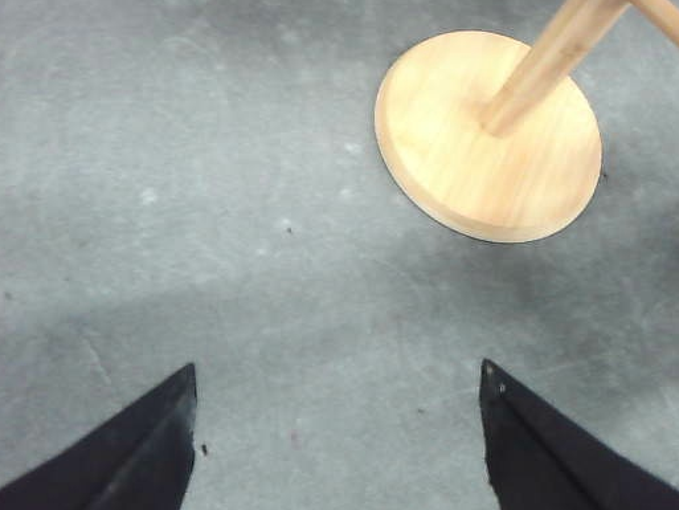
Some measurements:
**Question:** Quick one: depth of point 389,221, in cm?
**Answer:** Close to 36.2 centimeters.

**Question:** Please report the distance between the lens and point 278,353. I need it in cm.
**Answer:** Close to 32.1 centimeters.

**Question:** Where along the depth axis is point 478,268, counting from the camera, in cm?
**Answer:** That's 36.2 centimeters.

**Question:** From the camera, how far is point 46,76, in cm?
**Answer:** Point 46,76 sits about 35.2 centimeters away.

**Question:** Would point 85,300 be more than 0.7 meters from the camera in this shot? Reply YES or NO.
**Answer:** NO.

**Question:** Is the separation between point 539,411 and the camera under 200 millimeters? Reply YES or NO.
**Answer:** YES.

